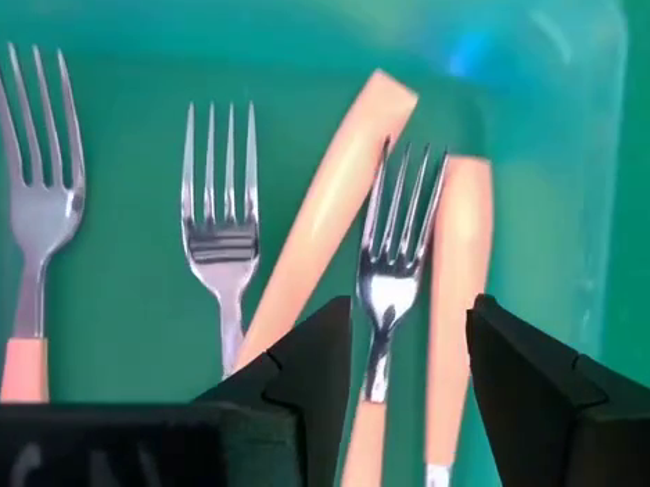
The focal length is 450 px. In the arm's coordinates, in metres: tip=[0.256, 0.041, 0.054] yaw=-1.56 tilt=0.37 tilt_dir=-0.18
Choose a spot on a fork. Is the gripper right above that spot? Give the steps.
Fork: pixel (221, 243)
Spot straight below the gripper: (381, 288)
Gap right in the image ≈ -0.059 m
Gap up in the image ≈ 0.017 m
Image right, in the arm's axes = (cos(yaw), sin(yaw)) = (cos(-1.56), sin(-1.56)) = (0.011, -1.000)
Image up, in the arm's axes = (-sin(yaw), cos(yaw)) = (1.000, 0.011)
Move = gap right * image right + gap up * image up = -0.059 * (0.011, -1.000) + 0.017 * (1.000, 0.011) = (0.016, 0.059) m
Target = tip + move = (0.256, 0.041) + (0.016, 0.059) = (0.272, 0.100) m
Length of the move = sqrt(0.016^2 + 0.059^2) = 0.061 m
Lined up (within 0.02 m)? 0.061 >= 0.02, so no
